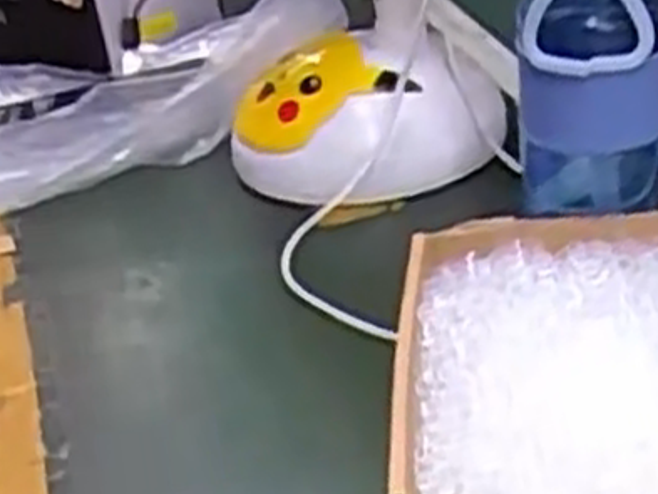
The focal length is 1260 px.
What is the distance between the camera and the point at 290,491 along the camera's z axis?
0.561 metres

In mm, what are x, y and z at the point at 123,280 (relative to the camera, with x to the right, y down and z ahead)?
(-115, 19, 711)

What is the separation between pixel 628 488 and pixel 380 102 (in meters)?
0.368

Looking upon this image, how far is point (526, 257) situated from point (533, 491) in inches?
5.78

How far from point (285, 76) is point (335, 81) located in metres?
0.031

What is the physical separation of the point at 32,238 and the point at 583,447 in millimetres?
415

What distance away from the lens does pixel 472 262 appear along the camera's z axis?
581 millimetres

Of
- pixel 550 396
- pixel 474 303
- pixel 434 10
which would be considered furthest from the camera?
pixel 434 10

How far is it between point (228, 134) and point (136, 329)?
0.186 m

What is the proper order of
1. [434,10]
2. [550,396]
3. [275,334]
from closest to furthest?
[550,396] < [275,334] < [434,10]

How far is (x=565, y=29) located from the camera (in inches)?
22.43

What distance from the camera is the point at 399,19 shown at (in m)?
0.826

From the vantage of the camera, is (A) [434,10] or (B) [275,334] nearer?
(B) [275,334]

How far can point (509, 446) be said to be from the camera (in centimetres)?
47.7

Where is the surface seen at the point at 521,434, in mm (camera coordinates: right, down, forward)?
(75, 72, 482)

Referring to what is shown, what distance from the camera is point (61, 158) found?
2.692ft

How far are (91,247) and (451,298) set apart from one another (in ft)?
0.891

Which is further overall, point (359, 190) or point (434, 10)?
point (434, 10)

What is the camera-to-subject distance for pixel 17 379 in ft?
2.113

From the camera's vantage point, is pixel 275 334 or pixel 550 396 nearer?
pixel 550 396

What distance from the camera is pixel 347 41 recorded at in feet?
2.688

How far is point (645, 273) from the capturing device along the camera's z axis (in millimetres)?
559

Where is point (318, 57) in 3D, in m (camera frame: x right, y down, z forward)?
(-0.006, -0.119, 0.808)
